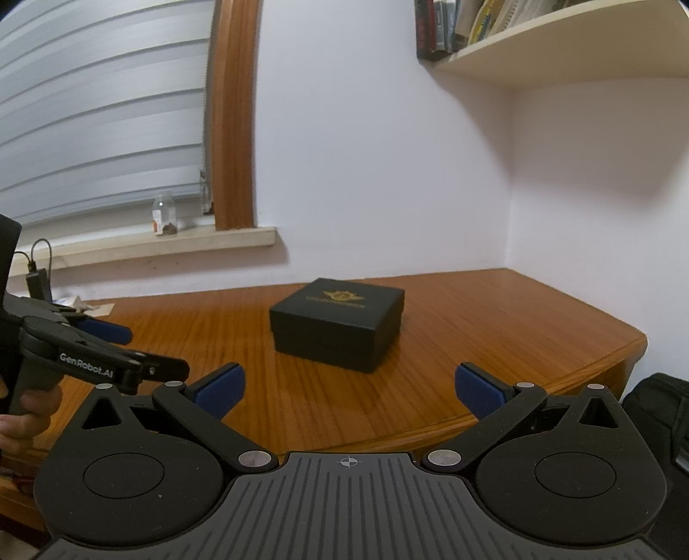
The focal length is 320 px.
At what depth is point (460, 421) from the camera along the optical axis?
10.54 inches

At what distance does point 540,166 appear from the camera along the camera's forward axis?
23.49 inches

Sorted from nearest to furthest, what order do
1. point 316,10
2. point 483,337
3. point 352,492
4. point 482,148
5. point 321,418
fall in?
point 352,492, point 321,418, point 483,337, point 316,10, point 482,148

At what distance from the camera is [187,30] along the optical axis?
1.476 feet

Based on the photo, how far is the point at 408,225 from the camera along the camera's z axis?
655 mm

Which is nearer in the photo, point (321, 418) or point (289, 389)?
point (321, 418)

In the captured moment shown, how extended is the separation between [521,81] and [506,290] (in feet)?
1.536

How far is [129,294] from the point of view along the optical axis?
0.541 m

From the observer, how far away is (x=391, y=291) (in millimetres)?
421

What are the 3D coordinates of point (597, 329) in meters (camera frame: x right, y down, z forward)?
(0.408, 0.072, 0.415)

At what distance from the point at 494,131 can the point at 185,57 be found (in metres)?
0.700

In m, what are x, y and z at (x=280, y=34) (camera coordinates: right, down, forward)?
(-0.130, -0.476, 0.465)

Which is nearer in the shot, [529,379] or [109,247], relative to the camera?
[529,379]

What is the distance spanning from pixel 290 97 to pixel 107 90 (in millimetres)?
423

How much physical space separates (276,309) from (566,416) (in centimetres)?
33.1

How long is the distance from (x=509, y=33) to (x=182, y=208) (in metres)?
0.690

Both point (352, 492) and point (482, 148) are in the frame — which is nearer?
point (352, 492)

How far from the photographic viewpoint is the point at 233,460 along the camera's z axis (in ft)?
0.181

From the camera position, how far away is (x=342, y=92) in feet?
1.751

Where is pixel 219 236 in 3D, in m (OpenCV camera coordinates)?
(-0.226, -0.086, 0.527)

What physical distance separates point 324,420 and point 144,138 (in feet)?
2.055

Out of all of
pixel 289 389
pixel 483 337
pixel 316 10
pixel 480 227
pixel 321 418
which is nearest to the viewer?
pixel 321 418

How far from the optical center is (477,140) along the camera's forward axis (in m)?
0.632
